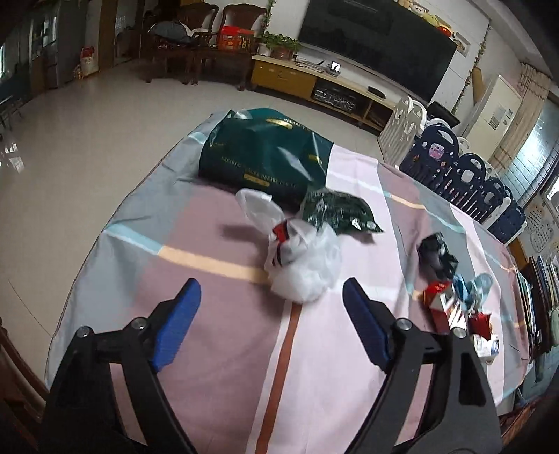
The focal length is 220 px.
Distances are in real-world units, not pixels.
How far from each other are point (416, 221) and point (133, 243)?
0.433 meters

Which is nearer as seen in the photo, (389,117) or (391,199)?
(391,199)

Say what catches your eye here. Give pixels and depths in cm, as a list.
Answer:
- dark green wrapper (339,210): 23.5 cm
- large green bag (265,154): 23.4 cm
- black wrapper (436,255): 23.6 cm
- crumpled white plastic bag (307,265): 16.4 cm
- red packet (440,300): 19.7 cm

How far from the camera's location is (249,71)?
1.736 meters

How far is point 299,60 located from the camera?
1736 millimetres

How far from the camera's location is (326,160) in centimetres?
24.2

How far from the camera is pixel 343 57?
5.558 ft

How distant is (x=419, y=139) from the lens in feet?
3.578

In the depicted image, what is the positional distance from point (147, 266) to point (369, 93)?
2313 mm

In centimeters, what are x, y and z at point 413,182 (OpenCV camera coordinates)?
(34.2, -10.2, 42.8)

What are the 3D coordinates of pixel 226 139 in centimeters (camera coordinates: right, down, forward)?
(-5.1, -9.8, 23.1)

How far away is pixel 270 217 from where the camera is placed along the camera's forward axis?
7.96 inches

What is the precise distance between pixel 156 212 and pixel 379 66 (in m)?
2.585

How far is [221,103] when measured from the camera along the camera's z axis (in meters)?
1.600

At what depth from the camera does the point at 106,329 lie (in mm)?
124

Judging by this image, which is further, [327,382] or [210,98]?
[210,98]

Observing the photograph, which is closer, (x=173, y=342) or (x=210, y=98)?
(x=173, y=342)

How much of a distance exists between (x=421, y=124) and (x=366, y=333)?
1539mm
